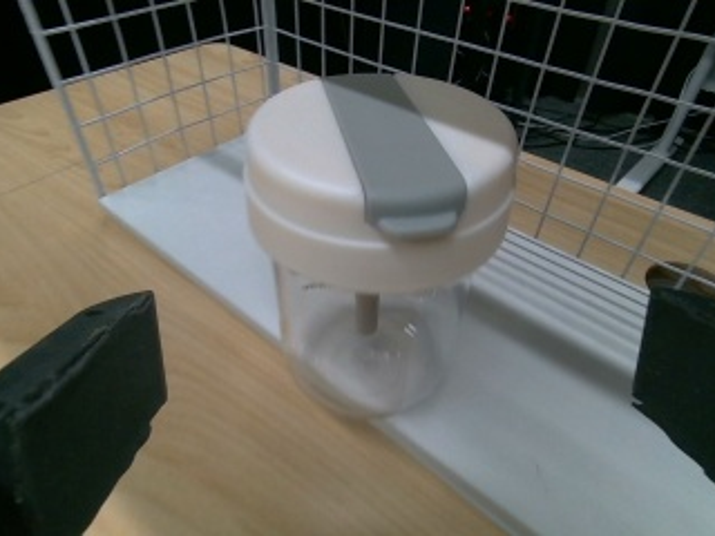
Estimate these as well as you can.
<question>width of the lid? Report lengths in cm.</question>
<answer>7.2</answer>
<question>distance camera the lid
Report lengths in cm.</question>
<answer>12.6</answer>
